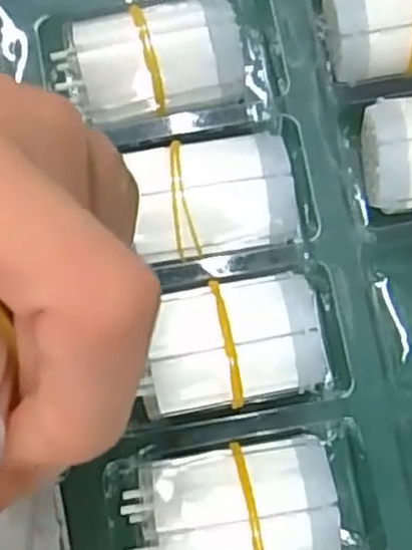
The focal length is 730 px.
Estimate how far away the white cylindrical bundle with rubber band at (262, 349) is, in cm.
24.5
